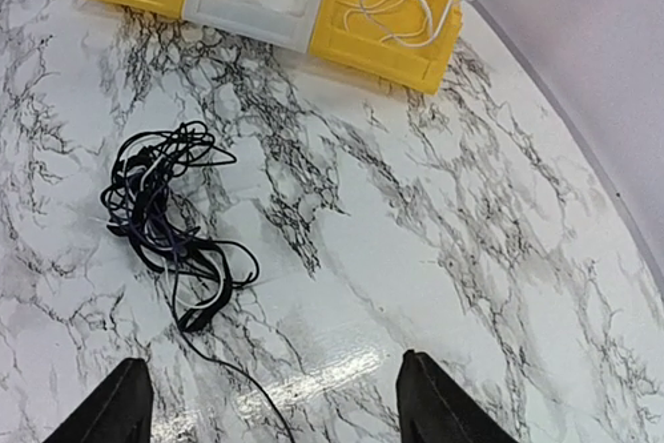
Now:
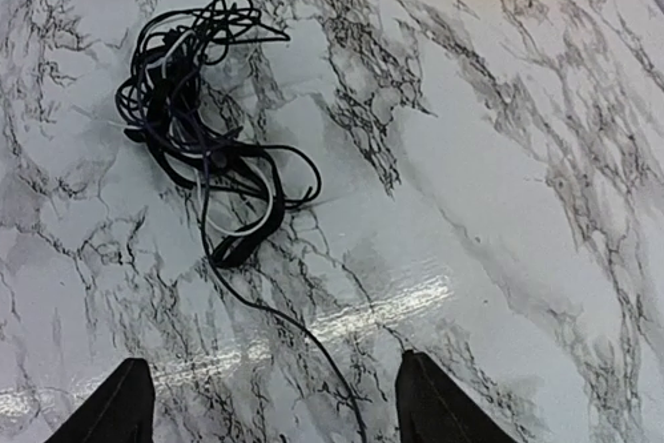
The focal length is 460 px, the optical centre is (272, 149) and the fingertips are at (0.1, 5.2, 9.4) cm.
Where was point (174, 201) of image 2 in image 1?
[146, 282]
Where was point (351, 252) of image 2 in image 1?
[283, 320]
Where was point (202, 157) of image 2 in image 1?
[171, 250]
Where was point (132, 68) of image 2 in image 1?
[112, 176]
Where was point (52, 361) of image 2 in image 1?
[50, 406]
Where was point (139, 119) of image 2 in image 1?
[119, 218]
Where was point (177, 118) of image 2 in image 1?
[150, 219]
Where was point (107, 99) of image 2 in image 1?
[89, 197]
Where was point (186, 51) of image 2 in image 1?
[159, 169]
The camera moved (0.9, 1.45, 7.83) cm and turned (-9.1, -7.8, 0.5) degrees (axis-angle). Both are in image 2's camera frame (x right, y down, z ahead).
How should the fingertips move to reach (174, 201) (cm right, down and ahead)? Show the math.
In image 1: (146, 282)
Lens distortion: too large to triangulate
Estimated depth ~ 24.3 cm
Right of the camera = (x - centre x) * depth / focal length = (174 - 272) * 24.3 / 460 = -5.2 cm
Down from the camera = (y - centre y) * depth / focal length = (201 - 149) * 24.3 / 460 = 2.7 cm
Offset = (right, down, depth) - fingertips = (-5.2, 2.7, 24.3) - (0.1, 5.2, 9.4) = (-5.3, -2.5, 14.9) cm
Would closing now pinch that exact spot? no
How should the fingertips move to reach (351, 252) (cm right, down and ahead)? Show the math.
In image 1: (283, 320)
Lens distortion: too large to triangulate
Estimated depth ~ 23.0 cm
Right of the camera ~ 4.1 cm
Down from the camera ~ 5.3 cm
Offset = (right, down, depth) - fingertips = (4.1, 5.3, 23.0) - (0.1, 5.2, 9.4) = (4.0, 0.1, 13.6) cm
Would closing now pinch that exact spot? no
